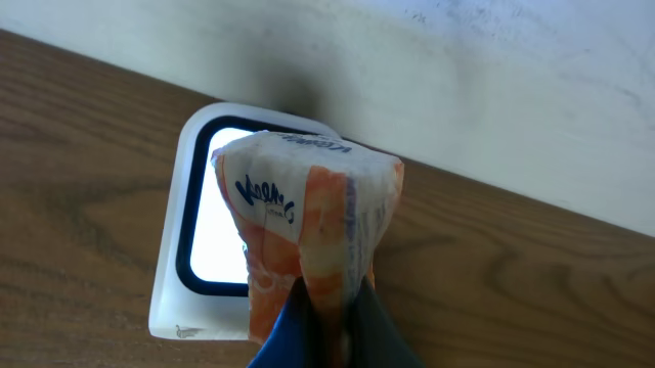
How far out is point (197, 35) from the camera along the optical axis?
196 millimetres

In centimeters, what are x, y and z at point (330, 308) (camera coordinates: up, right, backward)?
(-3.0, 0.1, -7.9)

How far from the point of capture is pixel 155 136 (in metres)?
0.233

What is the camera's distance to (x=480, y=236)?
0.317 metres

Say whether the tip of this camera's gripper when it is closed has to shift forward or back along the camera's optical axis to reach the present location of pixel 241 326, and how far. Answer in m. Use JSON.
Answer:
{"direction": "forward", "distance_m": 0.059}

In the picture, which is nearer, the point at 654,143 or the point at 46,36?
the point at 46,36

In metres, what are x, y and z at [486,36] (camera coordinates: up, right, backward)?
(0.077, 0.086, -0.174)

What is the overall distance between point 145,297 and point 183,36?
0.159m

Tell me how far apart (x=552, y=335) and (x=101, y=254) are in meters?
0.377

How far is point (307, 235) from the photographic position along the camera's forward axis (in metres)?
0.077

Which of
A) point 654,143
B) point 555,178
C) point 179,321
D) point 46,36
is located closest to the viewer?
point 179,321

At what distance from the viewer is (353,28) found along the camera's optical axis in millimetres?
180

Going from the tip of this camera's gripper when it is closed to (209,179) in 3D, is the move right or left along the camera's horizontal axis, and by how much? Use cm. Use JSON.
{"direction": "left", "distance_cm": 5.3}

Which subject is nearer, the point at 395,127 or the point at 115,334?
the point at 115,334

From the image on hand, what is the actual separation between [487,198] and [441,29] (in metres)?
0.218

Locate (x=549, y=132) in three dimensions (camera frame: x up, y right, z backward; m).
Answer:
(0.037, 0.166, -0.244)

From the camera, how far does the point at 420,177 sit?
313mm

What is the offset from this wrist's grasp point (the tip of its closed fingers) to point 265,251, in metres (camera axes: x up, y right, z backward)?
(0.015, -0.017, -0.001)

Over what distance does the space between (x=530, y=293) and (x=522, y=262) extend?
0.030 metres

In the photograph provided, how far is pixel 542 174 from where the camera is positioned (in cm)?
30.4

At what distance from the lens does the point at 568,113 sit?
22.2cm

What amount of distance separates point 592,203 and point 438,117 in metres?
0.240

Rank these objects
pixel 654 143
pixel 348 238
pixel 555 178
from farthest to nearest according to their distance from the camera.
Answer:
1. pixel 555 178
2. pixel 654 143
3. pixel 348 238

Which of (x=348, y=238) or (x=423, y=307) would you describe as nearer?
(x=348, y=238)

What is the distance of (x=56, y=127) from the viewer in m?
0.212

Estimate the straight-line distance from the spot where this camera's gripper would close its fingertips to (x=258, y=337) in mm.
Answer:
31

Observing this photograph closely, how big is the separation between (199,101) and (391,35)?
0.152m
